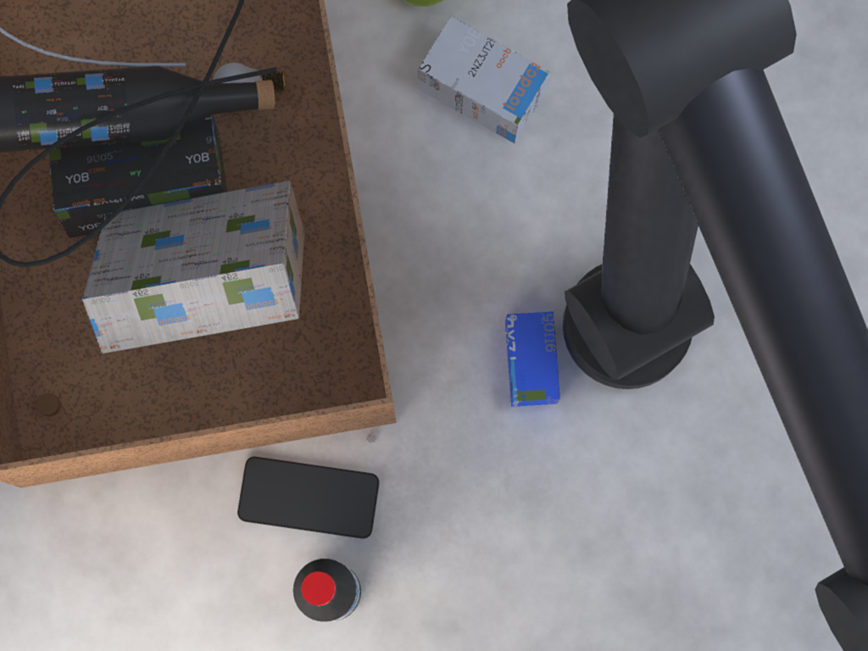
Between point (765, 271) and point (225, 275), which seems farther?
point (225, 275)

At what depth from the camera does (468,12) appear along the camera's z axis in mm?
1819

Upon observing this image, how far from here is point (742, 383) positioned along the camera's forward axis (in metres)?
1.749

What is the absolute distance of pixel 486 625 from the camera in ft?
5.588

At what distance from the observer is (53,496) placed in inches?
67.89

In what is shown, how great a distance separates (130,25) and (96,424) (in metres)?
0.443

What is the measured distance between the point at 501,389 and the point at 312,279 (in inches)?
9.24

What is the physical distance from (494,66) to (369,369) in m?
0.347

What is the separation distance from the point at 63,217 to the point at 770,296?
2.819 feet

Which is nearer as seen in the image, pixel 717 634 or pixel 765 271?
pixel 765 271

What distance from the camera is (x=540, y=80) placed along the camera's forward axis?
1.735 m

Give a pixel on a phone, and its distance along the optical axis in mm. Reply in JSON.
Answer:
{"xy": [308, 497], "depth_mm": 1717}

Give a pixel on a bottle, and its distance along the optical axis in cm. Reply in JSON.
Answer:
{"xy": [326, 590], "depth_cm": 148.1}

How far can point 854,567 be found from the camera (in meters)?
1.187

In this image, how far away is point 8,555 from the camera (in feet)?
5.622

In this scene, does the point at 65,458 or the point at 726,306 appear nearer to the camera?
the point at 65,458

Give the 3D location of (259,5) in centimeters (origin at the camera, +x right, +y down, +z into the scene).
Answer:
(-19.3, -35.4, 181.6)

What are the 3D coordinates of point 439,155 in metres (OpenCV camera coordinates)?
(0.006, -0.185, 1.791)

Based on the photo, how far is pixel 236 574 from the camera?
171.1cm
